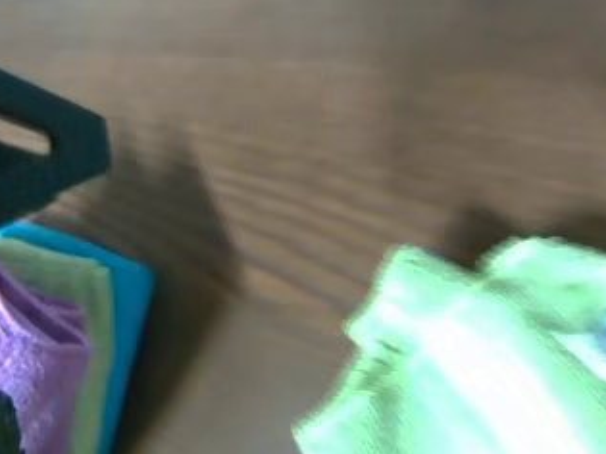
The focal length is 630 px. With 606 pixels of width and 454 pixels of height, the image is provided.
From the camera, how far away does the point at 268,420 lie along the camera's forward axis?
11.85 inches

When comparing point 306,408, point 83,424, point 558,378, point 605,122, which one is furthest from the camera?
point 83,424

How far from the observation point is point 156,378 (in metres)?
0.349

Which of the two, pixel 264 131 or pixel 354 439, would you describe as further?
pixel 264 131

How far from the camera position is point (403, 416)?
218 mm

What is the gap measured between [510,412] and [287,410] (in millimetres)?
125

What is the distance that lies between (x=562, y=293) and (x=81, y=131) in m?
0.155

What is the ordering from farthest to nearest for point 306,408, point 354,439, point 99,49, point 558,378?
point 99,49 → point 306,408 → point 354,439 → point 558,378

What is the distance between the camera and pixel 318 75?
0.342 meters

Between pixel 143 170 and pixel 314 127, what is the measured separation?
0.433 ft

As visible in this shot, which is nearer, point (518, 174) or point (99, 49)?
point (518, 174)

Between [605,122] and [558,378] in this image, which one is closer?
[558,378]

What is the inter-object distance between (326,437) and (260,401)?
86 millimetres

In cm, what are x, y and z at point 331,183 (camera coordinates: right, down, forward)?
(1.5, -2.2, 31.7)

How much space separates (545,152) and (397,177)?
6.9cm

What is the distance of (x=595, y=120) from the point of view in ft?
0.823

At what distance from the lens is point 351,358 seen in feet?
0.934

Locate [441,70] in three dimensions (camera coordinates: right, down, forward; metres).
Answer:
(0.067, -0.076, 0.298)

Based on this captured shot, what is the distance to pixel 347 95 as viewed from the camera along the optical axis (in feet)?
1.072

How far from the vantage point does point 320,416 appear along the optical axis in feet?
0.760

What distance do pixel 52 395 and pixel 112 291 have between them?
0.247ft

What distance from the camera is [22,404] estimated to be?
0.890 feet

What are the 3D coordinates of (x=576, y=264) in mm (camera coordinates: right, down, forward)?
(91, 12, 204)
